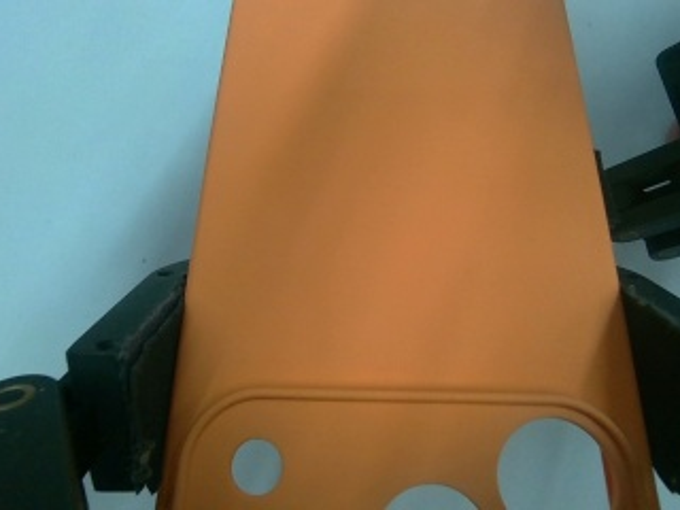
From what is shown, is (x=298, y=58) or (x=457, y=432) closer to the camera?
(x=457, y=432)

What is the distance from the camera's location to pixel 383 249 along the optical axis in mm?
74

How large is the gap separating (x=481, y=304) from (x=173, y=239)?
5.44 inches

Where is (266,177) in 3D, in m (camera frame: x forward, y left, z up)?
(0.079, 0.012, 0.013)

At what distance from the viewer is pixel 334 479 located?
64mm

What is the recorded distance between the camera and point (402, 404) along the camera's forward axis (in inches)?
2.64

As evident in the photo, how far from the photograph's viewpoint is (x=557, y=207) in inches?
3.05

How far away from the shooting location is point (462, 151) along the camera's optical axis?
8.0 centimetres

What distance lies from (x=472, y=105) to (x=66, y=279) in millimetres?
158

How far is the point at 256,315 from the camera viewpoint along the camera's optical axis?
0.233ft

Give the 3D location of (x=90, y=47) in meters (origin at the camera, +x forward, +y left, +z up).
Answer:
(0.206, 0.111, 0.092)

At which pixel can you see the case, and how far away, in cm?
(398, 232), 7.5 cm

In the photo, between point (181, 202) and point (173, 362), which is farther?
point (181, 202)

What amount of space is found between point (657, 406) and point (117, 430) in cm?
7.4

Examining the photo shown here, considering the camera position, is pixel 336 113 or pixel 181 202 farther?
pixel 181 202

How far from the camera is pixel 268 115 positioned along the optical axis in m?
0.08

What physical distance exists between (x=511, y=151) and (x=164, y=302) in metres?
0.06

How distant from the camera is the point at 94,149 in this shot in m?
0.19
